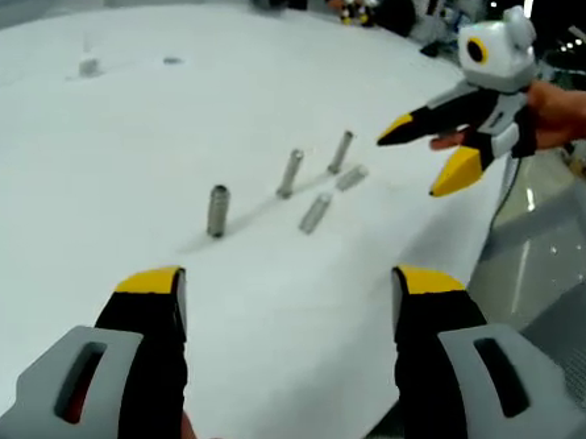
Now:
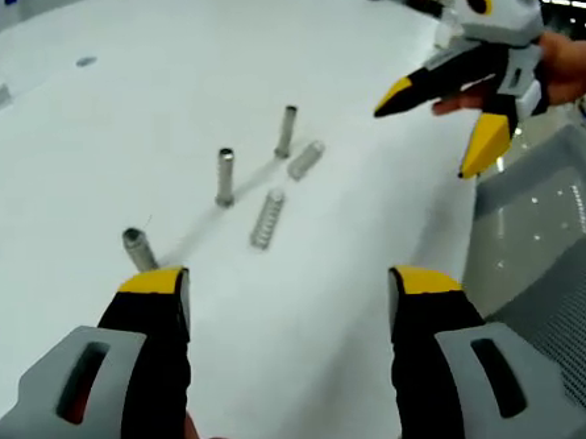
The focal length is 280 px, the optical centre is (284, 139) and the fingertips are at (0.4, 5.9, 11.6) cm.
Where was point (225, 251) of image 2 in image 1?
[277, 231]
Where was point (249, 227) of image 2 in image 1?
[299, 216]
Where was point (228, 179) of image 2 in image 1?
[292, 175]
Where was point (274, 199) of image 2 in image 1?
[323, 201]
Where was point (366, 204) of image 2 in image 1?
[393, 220]
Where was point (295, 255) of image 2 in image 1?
[331, 244]
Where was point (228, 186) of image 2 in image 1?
[290, 181]
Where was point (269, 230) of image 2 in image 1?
[314, 221]
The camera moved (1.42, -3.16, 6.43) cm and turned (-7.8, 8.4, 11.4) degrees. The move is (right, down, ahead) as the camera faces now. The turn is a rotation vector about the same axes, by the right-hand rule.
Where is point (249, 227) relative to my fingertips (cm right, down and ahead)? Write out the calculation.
In image 1: (299, 216)
Lens distortion: small
Corrected for the turn = (299, 216) rotated by (7.8, -8.4, -11.4) degrees = (269, 176)
Parallax in y = 176 - 227 = -51 px
Pixels from centre = 176 - 139 = 37 px
Depth = (focal length × move down - pixels from centre × move ahead) / parallax = (280 × (-3.16) - 37 × 6.43) / (-51) = (-884.8 - 237.91) / (-51) = -1122.71 / (-51) = 22.0 cm
Right of the camera ≈ -2.9 cm
Down from the camera ≈ 7.2 cm
Offset = (right, down, depth) - fingertips = (-2.9, 7.2, 22.0) - (0.4, 5.9, 11.6) = (-3.3, 1.3, 10.4) cm
Is that point where the fingertips would close? no
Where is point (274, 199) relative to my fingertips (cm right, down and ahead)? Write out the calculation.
In image 1: (323, 201)
Lens distortion: small
Corrected for the turn = (323, 201) rotated by (7.8, -8.4, -11.4) degrees = (289, 157)
Parallax in y = 157 - 199 = -42 px
Pixels from centre = 157 - 139 = 18 px
Depth = (focal length × move down - pixels from centre × move ahead) / parallax = (280 × (-3.16) - 18 × 6.43) / (-42) = (-884.8 - 115.74) / (-42) = -1000.54 / (-42) = 23.8 cm
Right of the camera = (x - centre x) × depth / focal length = (274 - 284) × 23.8 / 280 = -0.8 cm
Down from the camera = (y - centre y) × depth / focal length = (199 - 139) × 23.8 / 280 = 5.1 cm
Offset = (right, down, depth) - fingertips = (-0.8, 5.1, 23.8) - (0.4, 5.9, 11.6) = (-1.2, -0.8, 12.2) cm
Is that point where the fingertips would close? no
